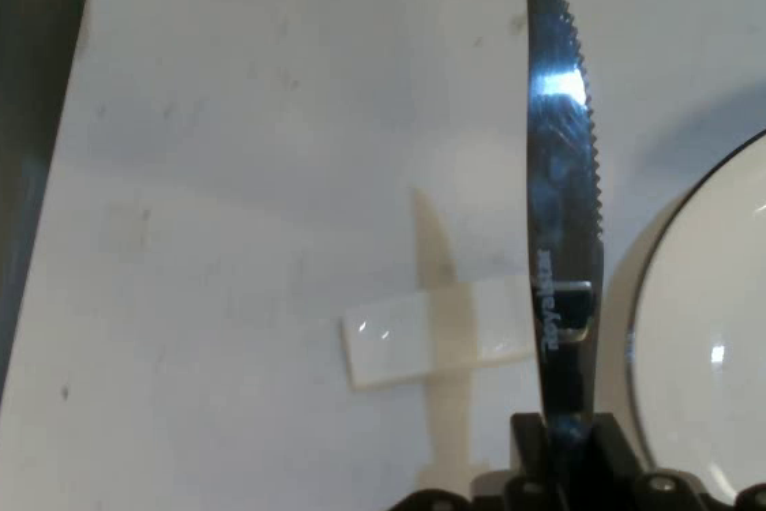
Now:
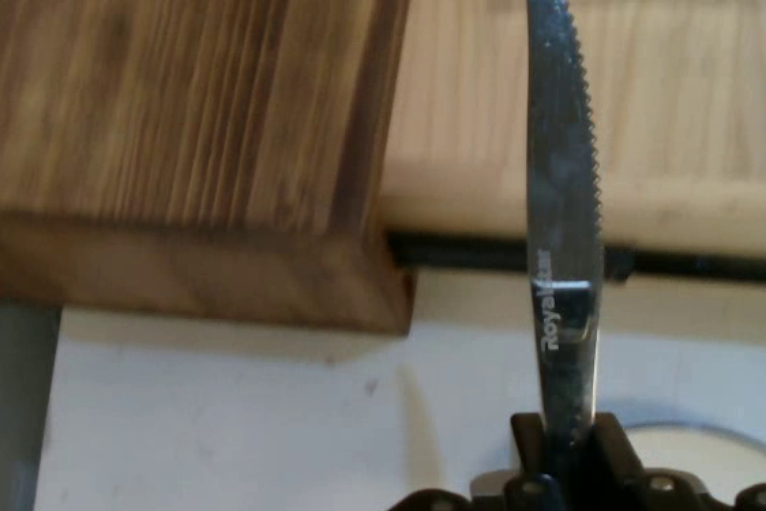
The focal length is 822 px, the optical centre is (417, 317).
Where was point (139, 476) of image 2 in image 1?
[203, 107]
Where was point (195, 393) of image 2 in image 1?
[282, 13]
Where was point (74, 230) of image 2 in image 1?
out of view
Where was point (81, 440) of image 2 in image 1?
[130, 54]
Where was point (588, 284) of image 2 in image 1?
moved
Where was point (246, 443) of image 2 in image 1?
[342, 84]
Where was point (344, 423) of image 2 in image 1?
[473, 74]
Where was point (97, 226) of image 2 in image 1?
out of view
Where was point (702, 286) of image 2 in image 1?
out of view
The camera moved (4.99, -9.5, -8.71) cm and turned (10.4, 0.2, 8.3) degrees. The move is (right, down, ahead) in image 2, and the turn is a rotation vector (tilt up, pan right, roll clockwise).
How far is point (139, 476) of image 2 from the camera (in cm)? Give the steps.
Same point in image 1: (203, 107)
Lens distortion: small
Corrected for the turn = (203, 107) rotated by (-10.4, -0.2, -8.3) degrees = (189, 292)
Shift in y = 292 - 476 = -184 px
Pixels from centre = 292 - 317 = -25 px
Depth = (focal length · move down - pixels from centre · move ahead) / shift = (822 · (-9.5) - (-25) · (-8.71)) / (-184) = (-7809 - 217.75) / (-184) = -8026.75 / (-184) = 43.6 cm
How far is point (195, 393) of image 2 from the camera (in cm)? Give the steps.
Same point in image 1: (282, 13)
Lens distortion: small
Corrected for the turn = (282, 13) rotated by (-10.4, -0.2, -8.3) degrees = (255, 194)
Shift in y = 194 - 393 = -199 px
Pixels from centre = 194 - 317 = -123 px
Depth = (focal length · move down - pixels from centre · move ahead) / shift = (822 · (-9.5) - (-123) · (-8.71)) / (-199) = (-7809 - 1071.33) / (-199) = -8880.33 / (-199) = 44.6 cm
